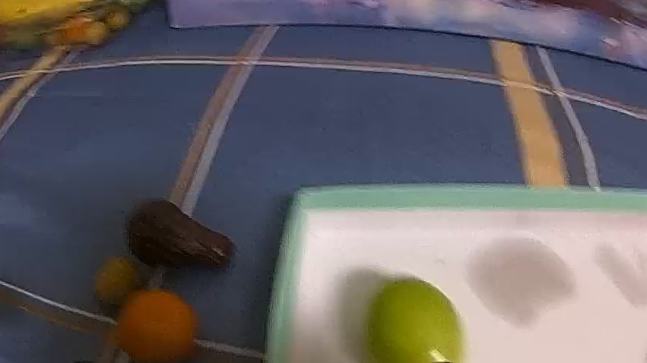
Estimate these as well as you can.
If a hook dragged the dark wrinkled fruit at column 161, row 237 horizontally until it reached the nearer side edge of the picture, would it move left or right?
[1] right [2] left
Answer: [2]
Which way should the wrist camera pan, right or left, to push the dark wrinkled fruit at column 161, row 237 out of the image soonest?
[1] left [2] right
Answer: [2]
